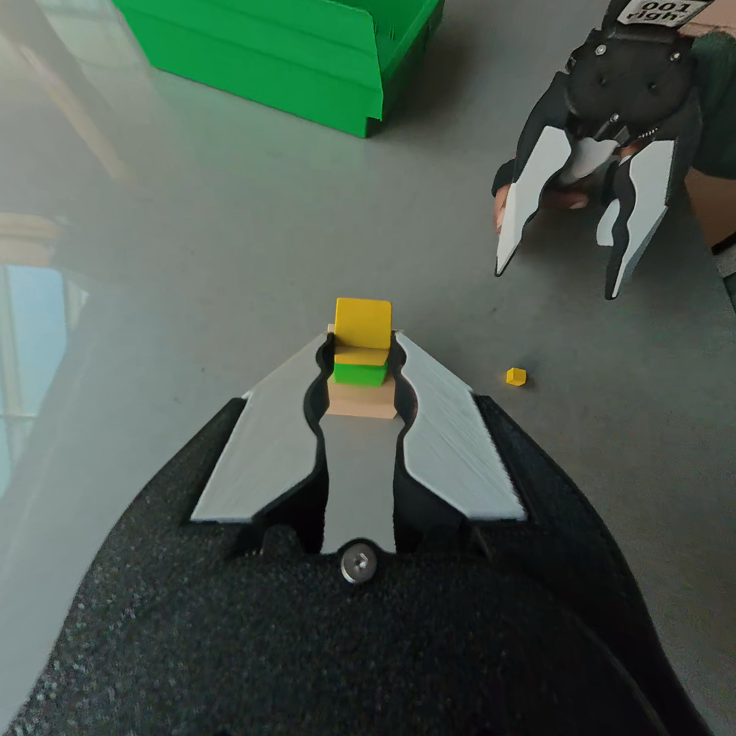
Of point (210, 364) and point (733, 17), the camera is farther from point (733, 17).
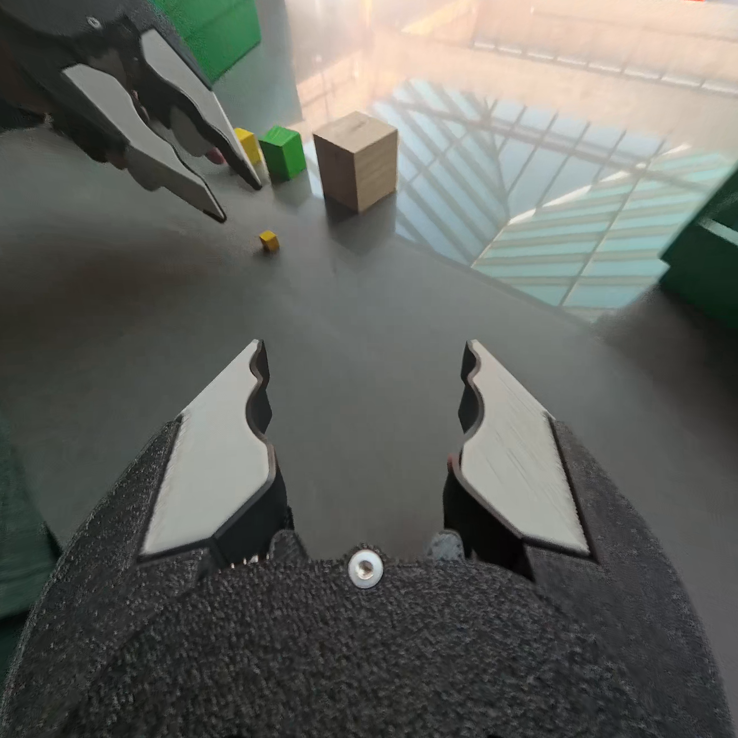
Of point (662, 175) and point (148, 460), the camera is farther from point (662, 175).
